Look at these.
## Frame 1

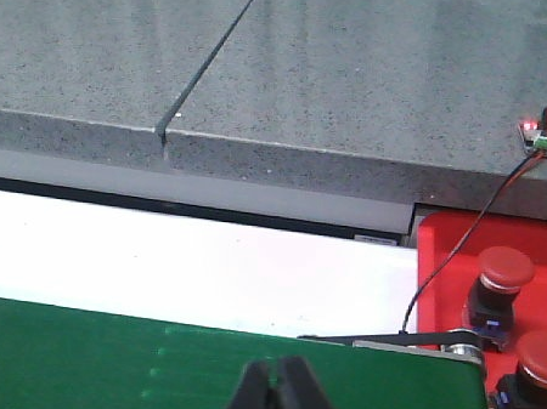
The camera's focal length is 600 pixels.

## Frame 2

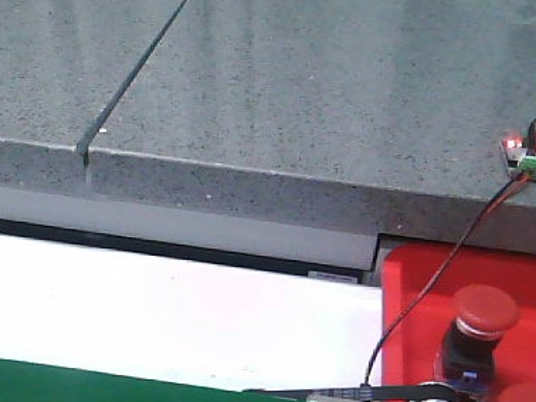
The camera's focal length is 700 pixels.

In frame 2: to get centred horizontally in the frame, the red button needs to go left.
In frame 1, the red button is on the right.
